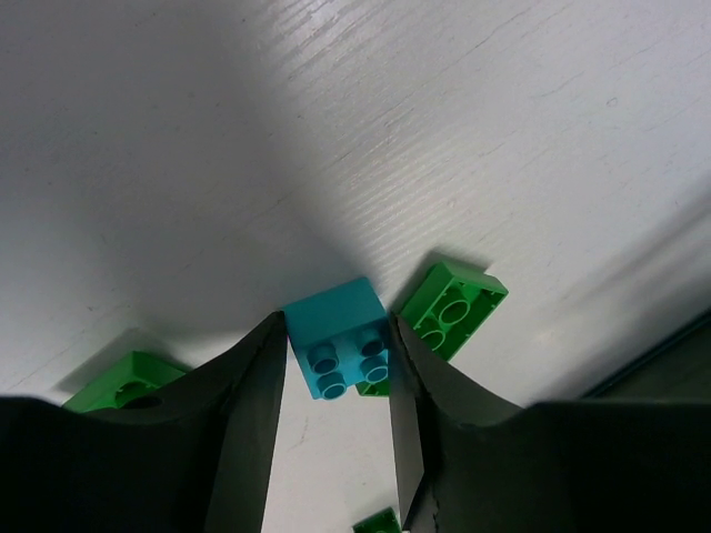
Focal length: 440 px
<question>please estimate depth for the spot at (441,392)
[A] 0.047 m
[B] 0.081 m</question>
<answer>[B] 0.081 m</answer>
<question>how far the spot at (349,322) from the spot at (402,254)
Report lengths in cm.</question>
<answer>3.0 cm</answer>
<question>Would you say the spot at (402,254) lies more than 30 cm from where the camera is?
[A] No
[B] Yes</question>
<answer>[A] No</answer>
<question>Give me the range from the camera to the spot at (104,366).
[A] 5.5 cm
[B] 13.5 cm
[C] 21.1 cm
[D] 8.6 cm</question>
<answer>[B] 13.5 cm</answer>
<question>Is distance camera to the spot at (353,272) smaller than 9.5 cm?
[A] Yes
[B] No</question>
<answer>[B] No</answer>
